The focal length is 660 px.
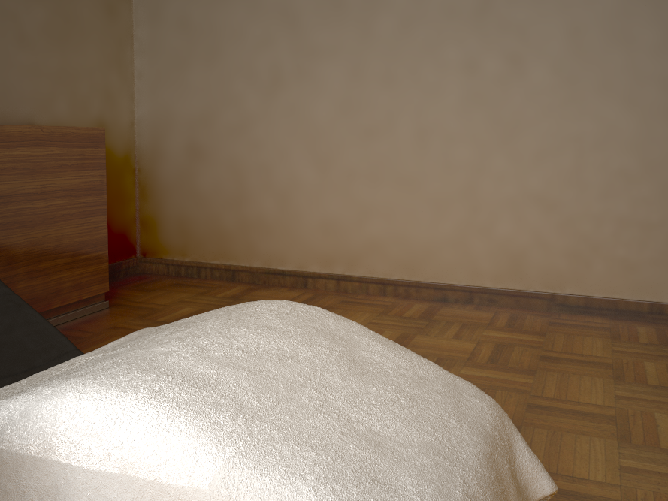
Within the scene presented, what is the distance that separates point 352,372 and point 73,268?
90.3 inches

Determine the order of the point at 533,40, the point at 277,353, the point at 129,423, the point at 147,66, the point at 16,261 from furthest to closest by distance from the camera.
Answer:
the point at 147,66 → the point at 533,40 → the point at 16,261 → the point at 277,353 → the point at 129,423

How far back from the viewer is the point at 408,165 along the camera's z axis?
11.4ft

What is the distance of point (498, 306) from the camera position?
341 centimetres

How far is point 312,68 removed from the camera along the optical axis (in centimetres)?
359

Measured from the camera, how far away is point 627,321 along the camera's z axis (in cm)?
317

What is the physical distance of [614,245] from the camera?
3170 mm

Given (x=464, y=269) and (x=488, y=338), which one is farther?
(x=464, y=269)

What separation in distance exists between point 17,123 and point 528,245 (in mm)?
2606

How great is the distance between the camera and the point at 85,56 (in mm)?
3617

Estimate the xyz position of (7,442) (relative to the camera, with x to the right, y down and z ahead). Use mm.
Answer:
(-460, 268, 956)

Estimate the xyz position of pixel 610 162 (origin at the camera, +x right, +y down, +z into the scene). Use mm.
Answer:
(1306, -415, 3116)

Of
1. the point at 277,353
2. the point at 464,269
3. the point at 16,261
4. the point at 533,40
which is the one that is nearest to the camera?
the point at 277,353

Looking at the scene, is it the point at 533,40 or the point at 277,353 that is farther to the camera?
the point at 533,40

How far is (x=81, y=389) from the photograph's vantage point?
94 cm

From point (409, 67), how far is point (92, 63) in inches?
70.3

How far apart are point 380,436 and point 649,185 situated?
8.40 ft

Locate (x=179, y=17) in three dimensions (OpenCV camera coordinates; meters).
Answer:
(-0.91, -1.38, 3.84)

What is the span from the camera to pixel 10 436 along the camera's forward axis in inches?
37.5

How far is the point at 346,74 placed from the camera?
3.52 m

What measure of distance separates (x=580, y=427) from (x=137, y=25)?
3325 millimetres

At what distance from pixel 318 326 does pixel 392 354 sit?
0.49ft

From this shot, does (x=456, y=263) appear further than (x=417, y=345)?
Yes
